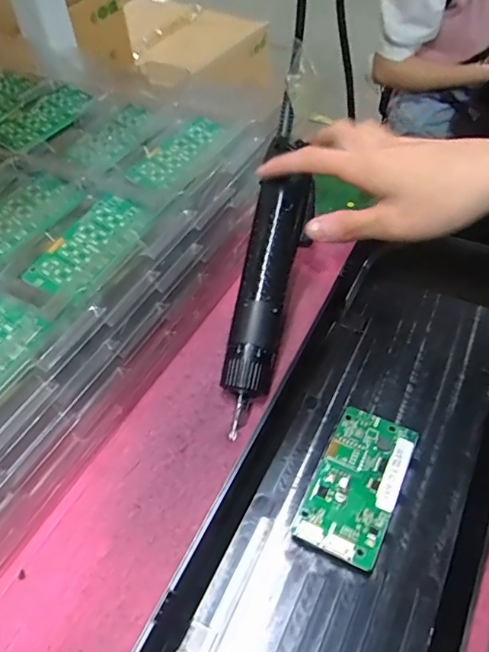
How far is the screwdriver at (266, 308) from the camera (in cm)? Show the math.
Edges: (291, 175), (234, 439)
True size parallel to the image plane ~ 19.5 cm
Apparent size = sqrt((291 - 234)**2 + (439 - 175)**2) = 270 px
Focal length ~ 540 px
Distance from the camera = focal length * true size / apparent size = 540 * 19.5 / 270 = 39.0 cm
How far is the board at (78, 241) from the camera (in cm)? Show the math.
Edges: (42, 290), (132, 202)
True size parallel to the image plane ~ 8.7 cm
Apparent size = sqrt((132 - 42)**2 + (290 - 202)**2) = 126 px
Distance from the camera = focal length * true size / apparent size = 540 * 8.7 / 126 = 37.3 cm
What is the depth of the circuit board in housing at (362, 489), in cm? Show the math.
Edges: (383, 418), (329, 554)
True size parallel to the image plane ~ 8.9 cm
Apparent size = sqrt((383 - 329)**2 + (554 - 418)**2) = 146 px
Distance from the camera = focal length * true size / apparent size = 540 * 8.9 / 146 = 32.9 cm
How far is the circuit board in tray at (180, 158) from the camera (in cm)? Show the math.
Edges: (138, 185), (218, 124)
True size parallel to the image plane ~ 8.2 cm
Apparent size = sqrt((218 - 138)**2 + (185 - 124)**2) = 101 px
Distance from the camera = focal length * true size / apparent size = 540 * 8.2 / 101 = 43.8 cm
